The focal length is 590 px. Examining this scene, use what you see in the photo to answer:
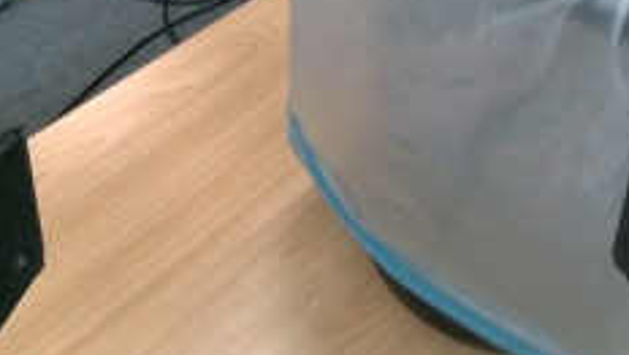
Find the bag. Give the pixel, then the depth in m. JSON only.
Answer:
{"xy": [559, 74], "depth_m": 0.153}

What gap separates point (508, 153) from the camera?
18.2 cm

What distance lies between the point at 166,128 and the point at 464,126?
32.0 centimetres

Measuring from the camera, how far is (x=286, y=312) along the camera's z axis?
37.8cm

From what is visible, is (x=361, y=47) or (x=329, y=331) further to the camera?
(x=329, y=331)

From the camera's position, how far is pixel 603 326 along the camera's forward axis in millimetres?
217

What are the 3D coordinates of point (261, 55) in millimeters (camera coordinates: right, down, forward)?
(-46, -106, 507)

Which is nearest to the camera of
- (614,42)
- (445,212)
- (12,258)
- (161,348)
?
(12,258)

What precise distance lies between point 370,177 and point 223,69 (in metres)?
0.283

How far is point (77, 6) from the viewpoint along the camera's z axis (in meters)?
1.471

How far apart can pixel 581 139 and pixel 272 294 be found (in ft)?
0.847

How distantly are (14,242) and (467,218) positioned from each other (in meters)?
0.167

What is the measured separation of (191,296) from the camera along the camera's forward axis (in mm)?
382

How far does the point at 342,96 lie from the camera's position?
0.732ft

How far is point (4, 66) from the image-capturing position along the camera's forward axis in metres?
1.347

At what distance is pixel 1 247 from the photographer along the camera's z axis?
81 millimetres

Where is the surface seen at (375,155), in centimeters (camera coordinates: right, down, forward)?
(2.3, -0.9, 23.0)

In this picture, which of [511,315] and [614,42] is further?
[511,315]
